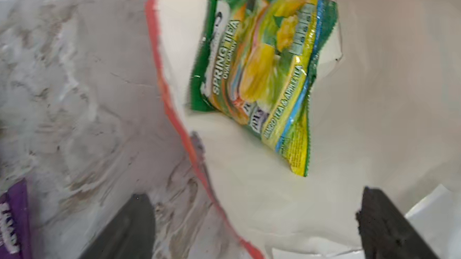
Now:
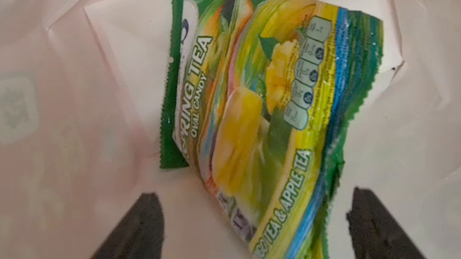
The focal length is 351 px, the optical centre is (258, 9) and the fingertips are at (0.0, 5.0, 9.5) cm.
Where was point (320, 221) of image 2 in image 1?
[305, 101]
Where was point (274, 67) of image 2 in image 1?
[282, 29]
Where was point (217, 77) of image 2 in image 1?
[244, 40]
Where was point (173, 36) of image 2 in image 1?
[207, 23]
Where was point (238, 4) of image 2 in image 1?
[258, 2]
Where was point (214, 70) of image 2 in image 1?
[242, 37]
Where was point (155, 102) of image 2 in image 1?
[187, 68]
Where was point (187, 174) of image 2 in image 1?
[211, 113]
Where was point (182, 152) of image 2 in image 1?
[209, 96]
